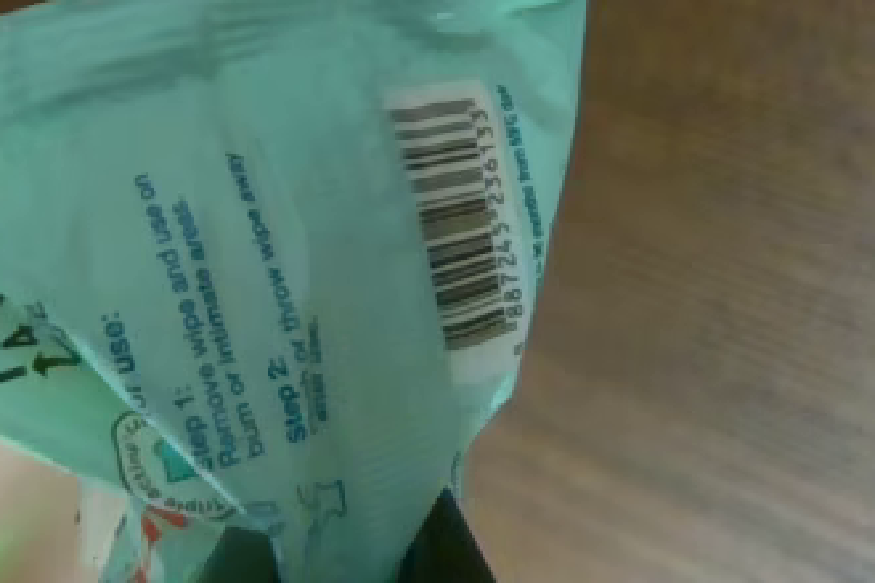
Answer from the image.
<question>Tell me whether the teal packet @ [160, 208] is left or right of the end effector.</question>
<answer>left</answer>
